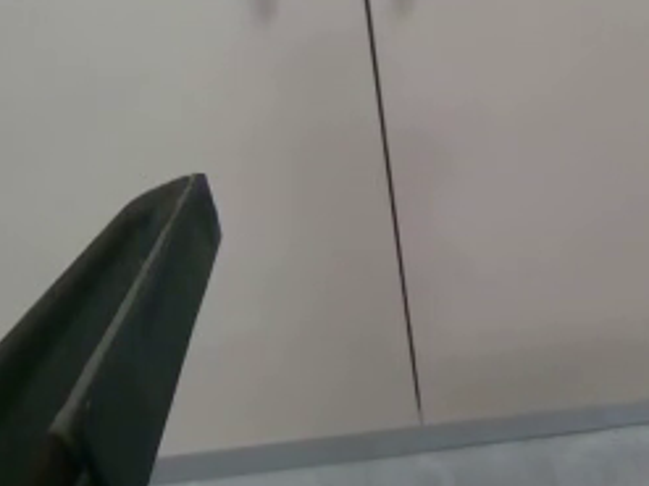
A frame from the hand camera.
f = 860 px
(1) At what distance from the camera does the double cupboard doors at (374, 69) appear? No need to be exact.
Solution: 53 cm
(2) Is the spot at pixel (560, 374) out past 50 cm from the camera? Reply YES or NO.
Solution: YES
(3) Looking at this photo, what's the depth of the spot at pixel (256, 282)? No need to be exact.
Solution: 65 cm
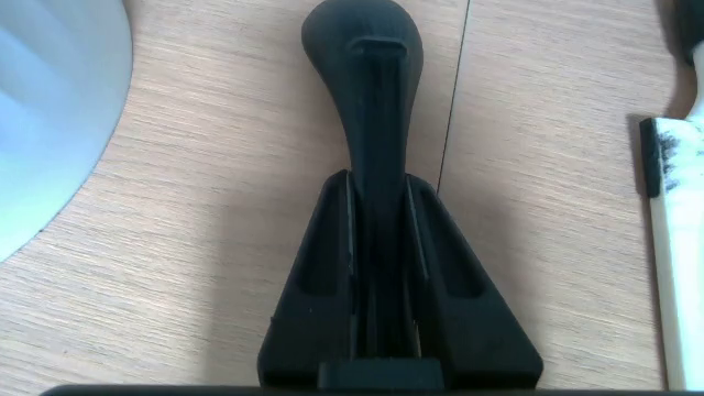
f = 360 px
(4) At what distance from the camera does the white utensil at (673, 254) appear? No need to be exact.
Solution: 13 cm
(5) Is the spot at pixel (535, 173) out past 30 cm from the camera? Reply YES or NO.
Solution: NO
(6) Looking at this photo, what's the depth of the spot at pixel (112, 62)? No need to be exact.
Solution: 13 cm
